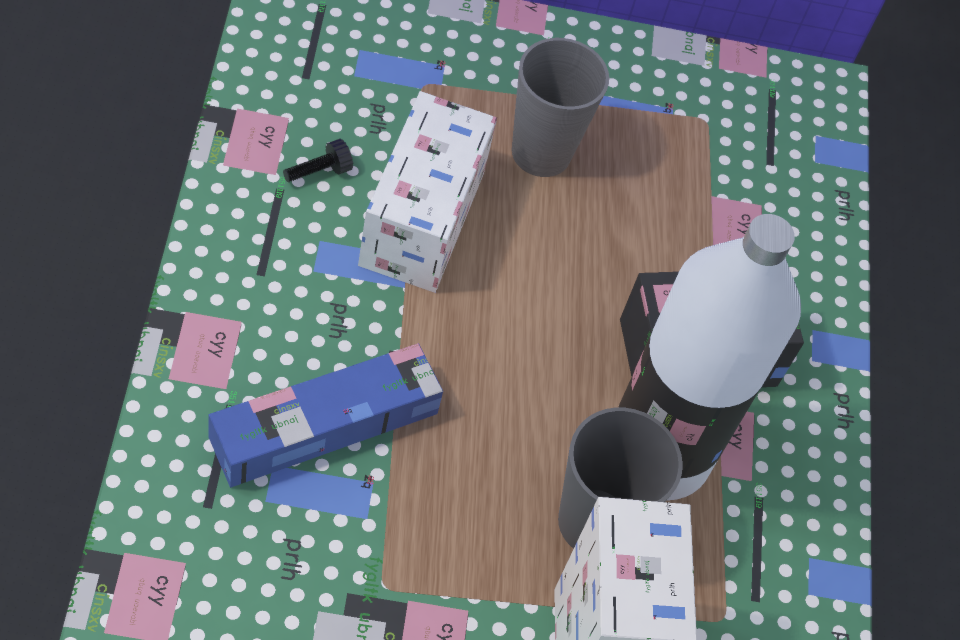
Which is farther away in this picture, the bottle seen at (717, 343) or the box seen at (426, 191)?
the box
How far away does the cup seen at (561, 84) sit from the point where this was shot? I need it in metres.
roughly 1.4m
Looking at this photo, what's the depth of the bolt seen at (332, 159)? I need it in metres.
roughly 1.4m
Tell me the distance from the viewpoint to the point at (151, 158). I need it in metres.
roughly 2.2m
